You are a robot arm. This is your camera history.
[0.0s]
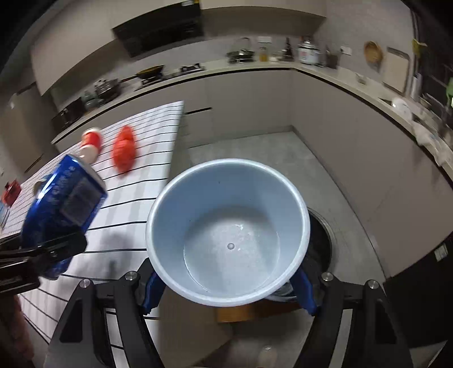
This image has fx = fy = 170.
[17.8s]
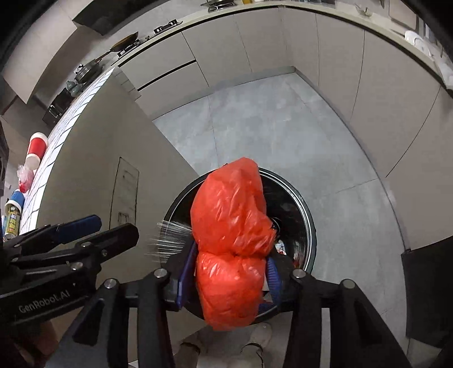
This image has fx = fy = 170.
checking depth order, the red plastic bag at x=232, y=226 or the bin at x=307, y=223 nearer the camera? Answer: the red plastic bag
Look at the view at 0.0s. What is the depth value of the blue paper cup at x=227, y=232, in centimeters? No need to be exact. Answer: 11 cm
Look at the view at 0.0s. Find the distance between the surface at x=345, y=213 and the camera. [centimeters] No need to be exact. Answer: 106 cm
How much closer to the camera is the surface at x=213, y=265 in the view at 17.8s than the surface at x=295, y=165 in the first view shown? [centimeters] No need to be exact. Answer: 137 cm
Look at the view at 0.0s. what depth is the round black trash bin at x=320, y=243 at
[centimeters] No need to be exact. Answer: 37 cm
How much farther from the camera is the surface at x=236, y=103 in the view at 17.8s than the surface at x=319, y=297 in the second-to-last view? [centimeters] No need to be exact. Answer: 128 cm
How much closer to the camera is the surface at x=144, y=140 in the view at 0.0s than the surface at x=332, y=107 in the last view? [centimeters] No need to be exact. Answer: 64 cm
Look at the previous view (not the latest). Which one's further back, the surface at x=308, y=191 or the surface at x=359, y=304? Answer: the surface at x=308, y=191
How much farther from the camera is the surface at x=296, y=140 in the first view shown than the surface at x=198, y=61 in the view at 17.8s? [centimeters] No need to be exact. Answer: 53 cm
